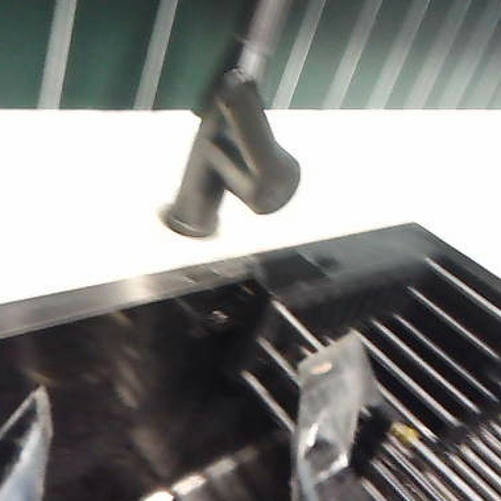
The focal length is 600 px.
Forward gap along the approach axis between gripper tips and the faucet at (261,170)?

0.245 meters more.

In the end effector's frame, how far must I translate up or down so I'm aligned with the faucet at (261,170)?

Go 0.078 meters down.

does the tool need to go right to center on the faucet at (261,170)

Yes

